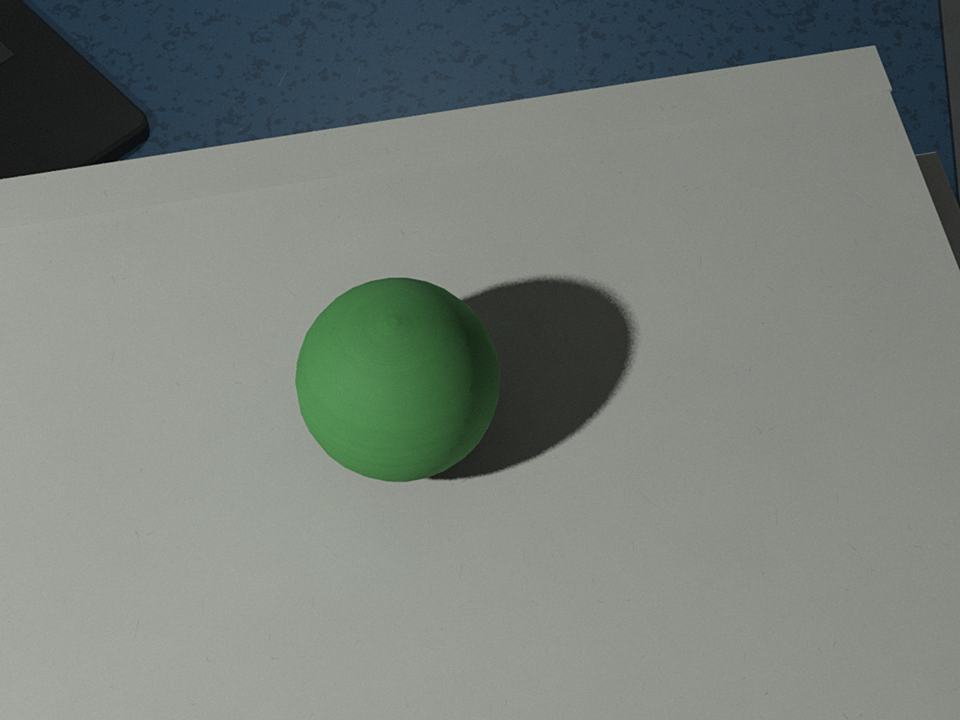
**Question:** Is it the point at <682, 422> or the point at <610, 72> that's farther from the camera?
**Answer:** the point at <610, 72>

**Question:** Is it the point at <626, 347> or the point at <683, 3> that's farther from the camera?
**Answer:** the point at <683, 3>

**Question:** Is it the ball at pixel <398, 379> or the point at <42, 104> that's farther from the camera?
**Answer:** the point at <42, 104>

